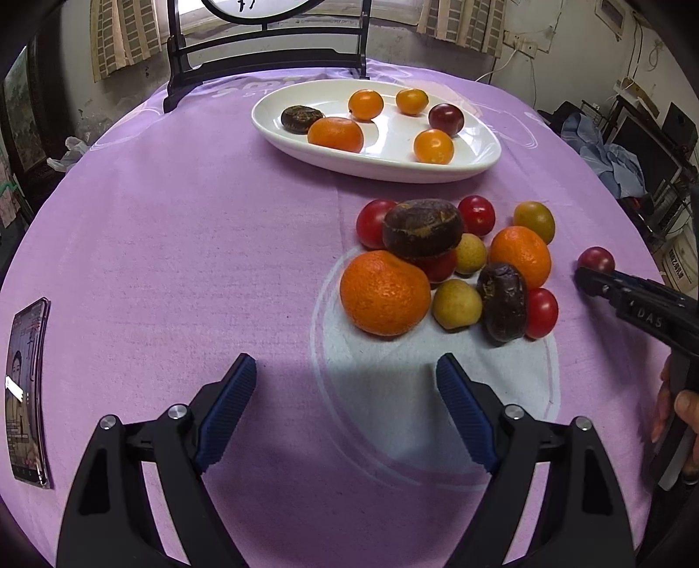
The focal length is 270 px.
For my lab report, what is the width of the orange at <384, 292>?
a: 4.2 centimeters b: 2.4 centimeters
a: 4.2 centimeters

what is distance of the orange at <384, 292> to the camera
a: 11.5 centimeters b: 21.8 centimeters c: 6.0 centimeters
a: 11.5 centimeters

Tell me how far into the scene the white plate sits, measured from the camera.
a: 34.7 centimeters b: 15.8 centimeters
b: 15.8 centimeters

